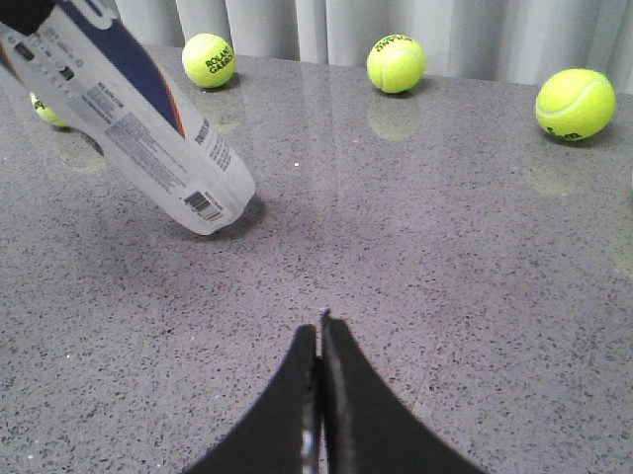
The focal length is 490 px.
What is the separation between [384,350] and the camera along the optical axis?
30.3 cm

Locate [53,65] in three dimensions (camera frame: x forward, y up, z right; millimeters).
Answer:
(286, 93, -151)

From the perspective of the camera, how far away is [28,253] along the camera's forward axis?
1.332 ft

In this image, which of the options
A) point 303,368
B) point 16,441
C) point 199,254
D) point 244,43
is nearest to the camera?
point 303,368

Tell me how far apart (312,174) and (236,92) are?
0.768ft

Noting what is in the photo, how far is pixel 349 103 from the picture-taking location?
59.2 centimetres

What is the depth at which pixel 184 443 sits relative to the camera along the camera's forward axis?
0.266 meters

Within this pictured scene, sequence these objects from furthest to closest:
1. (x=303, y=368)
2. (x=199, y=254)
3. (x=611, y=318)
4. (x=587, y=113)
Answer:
(x=587, y=113)
(x=199, y=254)
(x=611, y=318)
(x=303, y=368)

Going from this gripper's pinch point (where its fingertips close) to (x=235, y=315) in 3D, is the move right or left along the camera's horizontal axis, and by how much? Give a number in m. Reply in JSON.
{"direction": "left", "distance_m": 0.056}

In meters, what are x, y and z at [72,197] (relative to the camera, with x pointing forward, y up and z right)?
(0.470, 0.028, -0.231)

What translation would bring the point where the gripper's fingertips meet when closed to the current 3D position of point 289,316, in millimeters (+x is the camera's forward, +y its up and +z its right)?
(214, -30, -19)

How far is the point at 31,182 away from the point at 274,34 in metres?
0.409

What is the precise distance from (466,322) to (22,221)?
1.275 feet

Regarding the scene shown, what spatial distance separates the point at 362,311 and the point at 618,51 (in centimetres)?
47.6

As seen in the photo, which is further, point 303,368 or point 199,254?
point 199,254

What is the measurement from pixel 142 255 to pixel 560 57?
51.6 cm

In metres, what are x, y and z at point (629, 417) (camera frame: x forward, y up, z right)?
(0.259, -0.101, 0.167)

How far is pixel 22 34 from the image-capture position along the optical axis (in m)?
0.273

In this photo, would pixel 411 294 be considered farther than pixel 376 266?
No

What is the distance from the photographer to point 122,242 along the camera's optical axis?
16.09 inches

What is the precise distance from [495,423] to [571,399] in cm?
4.6

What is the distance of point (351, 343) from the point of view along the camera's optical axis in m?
0.101

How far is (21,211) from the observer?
0.456 meters

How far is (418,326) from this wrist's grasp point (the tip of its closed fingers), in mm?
212

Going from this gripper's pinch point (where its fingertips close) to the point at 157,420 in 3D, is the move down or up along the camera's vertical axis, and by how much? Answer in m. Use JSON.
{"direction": "down", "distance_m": 0.078}

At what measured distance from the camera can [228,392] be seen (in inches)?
11.34

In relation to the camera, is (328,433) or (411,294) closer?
(328,433)
